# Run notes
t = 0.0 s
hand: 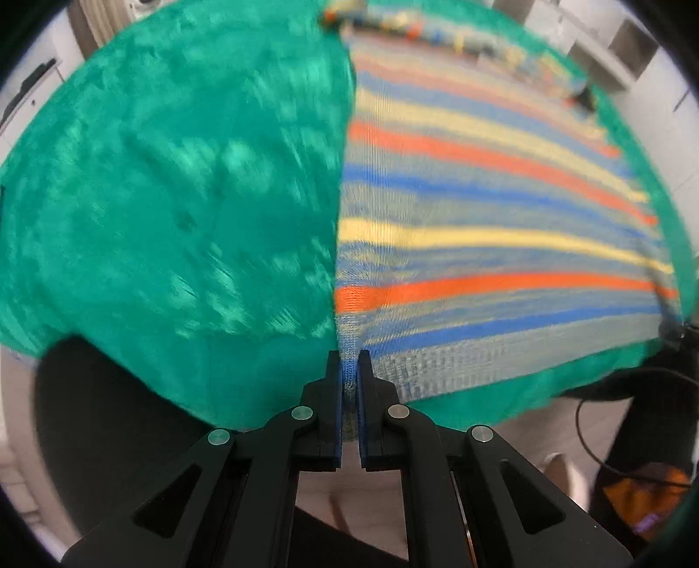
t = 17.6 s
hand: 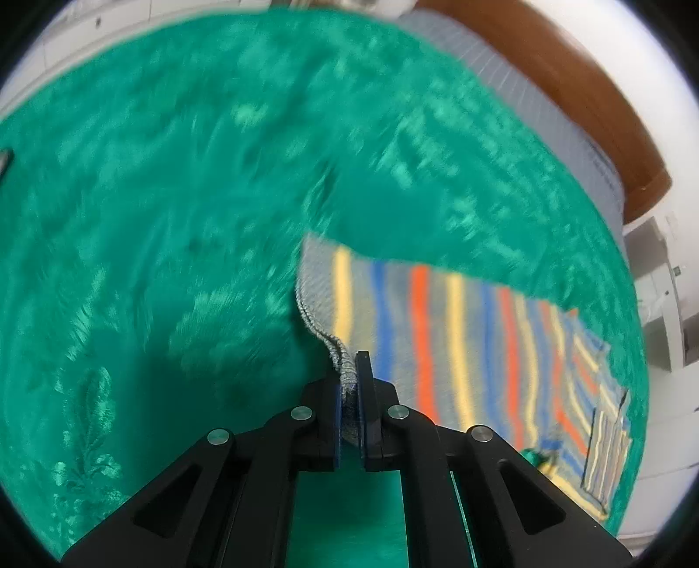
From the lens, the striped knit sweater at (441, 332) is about 0.154 m away.
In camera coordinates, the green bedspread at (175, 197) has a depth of 0.124 m.
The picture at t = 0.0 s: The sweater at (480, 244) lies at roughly 0.135 m from the camera.
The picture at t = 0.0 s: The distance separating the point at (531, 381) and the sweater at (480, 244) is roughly 0.097 m.
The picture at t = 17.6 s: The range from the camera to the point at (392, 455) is 0.066 m.
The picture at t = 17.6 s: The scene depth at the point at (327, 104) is 0.202 m.
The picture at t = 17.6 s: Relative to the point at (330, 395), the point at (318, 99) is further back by 0.113 m.
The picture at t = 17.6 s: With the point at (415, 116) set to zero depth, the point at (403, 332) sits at -0.110 m.
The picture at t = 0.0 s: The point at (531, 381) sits 0.140 m from the camera.
